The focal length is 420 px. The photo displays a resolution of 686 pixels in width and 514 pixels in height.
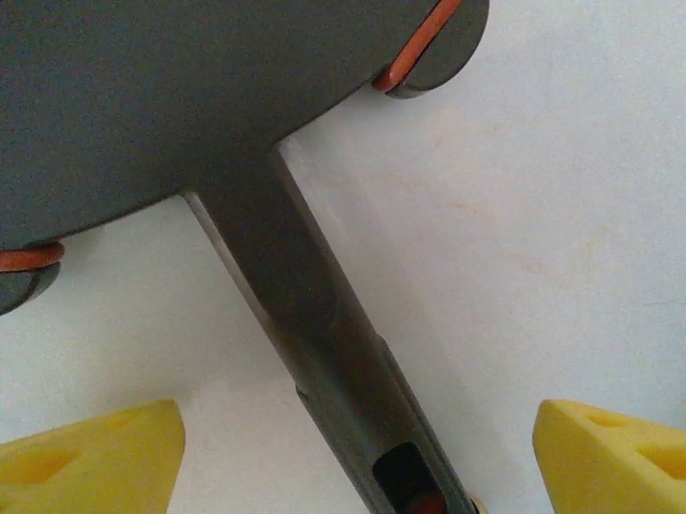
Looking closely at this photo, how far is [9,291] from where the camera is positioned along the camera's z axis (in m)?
0.071

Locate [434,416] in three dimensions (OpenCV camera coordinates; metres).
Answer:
(0.027, 0.047, 0.124)

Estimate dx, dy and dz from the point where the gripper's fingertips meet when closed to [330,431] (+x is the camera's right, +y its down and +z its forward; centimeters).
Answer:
(-0.4, 0.3, -0.2)

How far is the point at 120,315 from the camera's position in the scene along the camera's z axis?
9.2 cm

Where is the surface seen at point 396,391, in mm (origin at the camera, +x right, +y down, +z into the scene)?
(12, 30, 93)

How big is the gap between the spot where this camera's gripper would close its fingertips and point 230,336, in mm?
33

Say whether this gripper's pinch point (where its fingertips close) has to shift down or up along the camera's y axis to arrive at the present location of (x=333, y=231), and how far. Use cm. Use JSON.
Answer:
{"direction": "up", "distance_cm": 4.1}

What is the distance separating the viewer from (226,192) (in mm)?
75

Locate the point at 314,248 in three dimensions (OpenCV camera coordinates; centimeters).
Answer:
(-0.6, -0.1, 8.1)

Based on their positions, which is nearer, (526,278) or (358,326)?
(358,326)

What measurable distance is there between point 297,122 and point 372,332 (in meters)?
0.046

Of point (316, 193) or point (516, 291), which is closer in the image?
point (316, 193)

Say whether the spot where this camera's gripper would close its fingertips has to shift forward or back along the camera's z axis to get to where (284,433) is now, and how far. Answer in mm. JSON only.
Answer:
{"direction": "forward", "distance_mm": 17}

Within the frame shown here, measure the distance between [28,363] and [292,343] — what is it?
58 millimetres

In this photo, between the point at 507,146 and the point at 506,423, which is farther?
the point at 506,423

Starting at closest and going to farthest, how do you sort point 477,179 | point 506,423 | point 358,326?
point 358,326 < point 477,179 < point 506,423

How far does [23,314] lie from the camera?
8.7 centimetres

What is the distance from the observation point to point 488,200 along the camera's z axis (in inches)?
4.40

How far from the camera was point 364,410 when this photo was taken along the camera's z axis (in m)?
0.089

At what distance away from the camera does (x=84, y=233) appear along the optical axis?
8.7 centimetres

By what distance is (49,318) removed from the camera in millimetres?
89

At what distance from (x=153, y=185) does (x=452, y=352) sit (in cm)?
8.9

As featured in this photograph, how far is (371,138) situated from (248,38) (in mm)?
37

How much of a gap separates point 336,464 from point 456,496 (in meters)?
0.033

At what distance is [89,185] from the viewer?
0.070 m

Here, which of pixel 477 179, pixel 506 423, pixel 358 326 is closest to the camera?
pixel 358 326

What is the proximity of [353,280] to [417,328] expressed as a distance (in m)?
0.024
